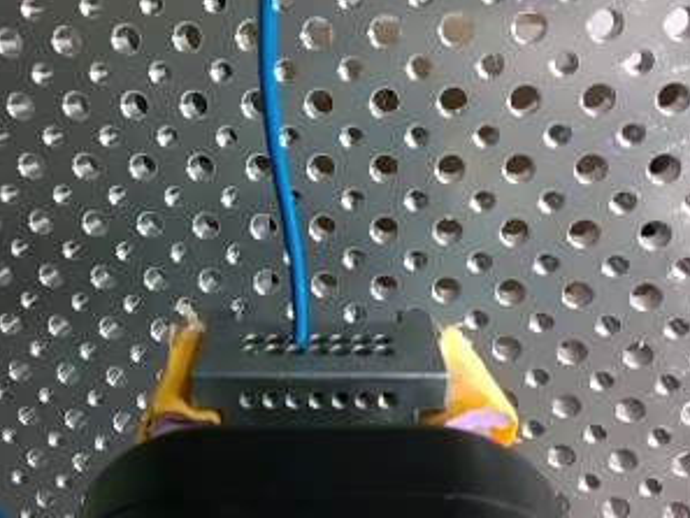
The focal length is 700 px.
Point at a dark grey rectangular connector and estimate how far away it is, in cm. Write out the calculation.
Location: (368, 375)
Edge pixels: (193, 371), (444, 366)
Size in pixels = sqrt((444 - 193)**2 + (371 - 366)**2) = 251 px
Actual size ~ 4.0 cm
Distance = focal length * actual size / size in pixels = 700 * 4.0 / 251 = 11.2 cm
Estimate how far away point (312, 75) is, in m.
0.211
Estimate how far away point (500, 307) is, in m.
0.227
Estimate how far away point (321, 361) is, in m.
0.112
